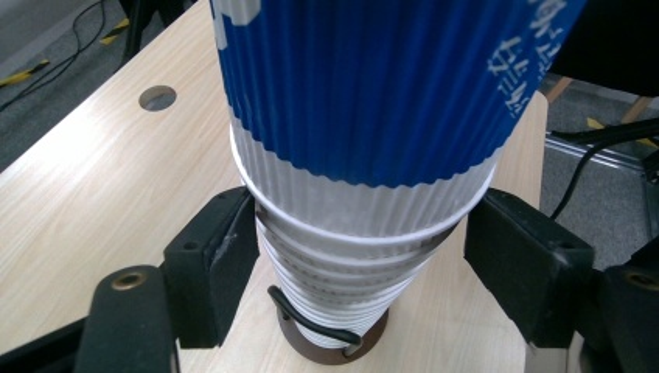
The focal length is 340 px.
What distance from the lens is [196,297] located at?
0.070 metres

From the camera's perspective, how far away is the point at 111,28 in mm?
1538

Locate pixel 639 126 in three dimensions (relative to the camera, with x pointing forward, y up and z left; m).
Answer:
(1.152, 0.207, -1.065)

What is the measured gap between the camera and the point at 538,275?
0.072m

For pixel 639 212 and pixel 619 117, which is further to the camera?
pixel 619 117

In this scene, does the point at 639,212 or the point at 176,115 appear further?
the point at 639,212

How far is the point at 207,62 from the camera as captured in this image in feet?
1.652

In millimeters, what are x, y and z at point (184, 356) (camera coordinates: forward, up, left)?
(304, -154, 132)

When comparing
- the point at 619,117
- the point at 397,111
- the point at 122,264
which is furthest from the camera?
the point at 619,117

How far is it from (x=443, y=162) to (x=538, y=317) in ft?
0.138

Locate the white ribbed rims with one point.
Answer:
(358, 233)

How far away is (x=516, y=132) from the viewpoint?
1.511 feet

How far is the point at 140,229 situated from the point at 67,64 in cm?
146.7

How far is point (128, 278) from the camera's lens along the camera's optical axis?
67 millimetres

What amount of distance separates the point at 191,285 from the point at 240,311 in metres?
0.283

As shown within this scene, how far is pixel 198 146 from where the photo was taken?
42.3cm

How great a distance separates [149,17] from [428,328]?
1.674 meters

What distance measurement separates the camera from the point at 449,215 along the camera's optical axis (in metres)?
0.079
